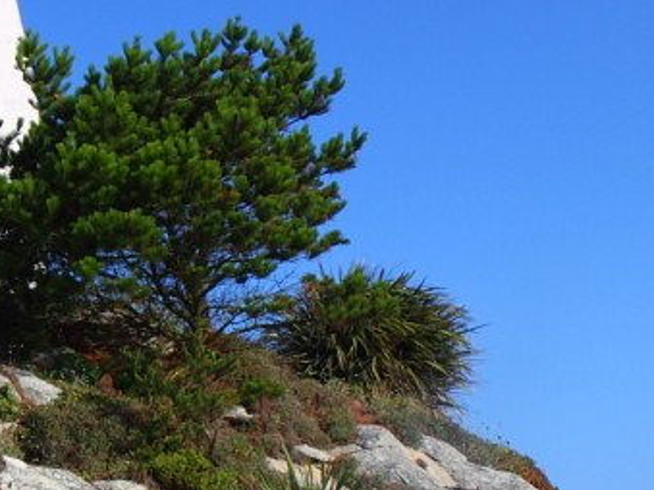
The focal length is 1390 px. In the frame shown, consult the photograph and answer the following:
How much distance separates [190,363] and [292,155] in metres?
3.31

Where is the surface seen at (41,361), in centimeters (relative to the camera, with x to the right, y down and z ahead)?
(-373, 152, 1786)

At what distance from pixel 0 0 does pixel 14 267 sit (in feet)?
28.6

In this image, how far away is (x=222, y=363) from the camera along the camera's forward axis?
1717 cm

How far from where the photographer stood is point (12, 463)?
45.5 feet

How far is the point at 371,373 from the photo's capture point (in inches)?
787

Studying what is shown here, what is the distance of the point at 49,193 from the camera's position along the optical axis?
17.0m

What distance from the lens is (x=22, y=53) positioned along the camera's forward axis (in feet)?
63.7

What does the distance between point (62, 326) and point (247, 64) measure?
4.50 m

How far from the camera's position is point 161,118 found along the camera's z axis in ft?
60.6

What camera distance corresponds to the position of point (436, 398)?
20.9m

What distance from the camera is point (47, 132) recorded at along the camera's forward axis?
60.4 ft

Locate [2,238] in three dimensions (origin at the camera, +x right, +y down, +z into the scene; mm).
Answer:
(-4189, -92, 17735)

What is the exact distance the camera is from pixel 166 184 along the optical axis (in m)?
16.5

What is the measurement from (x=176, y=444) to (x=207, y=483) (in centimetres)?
73

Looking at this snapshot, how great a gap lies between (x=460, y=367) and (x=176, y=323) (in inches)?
189

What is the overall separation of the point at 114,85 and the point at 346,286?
4.12 metres

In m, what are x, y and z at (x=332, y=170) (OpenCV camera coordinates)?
(0.06, -0.99, 19.12)
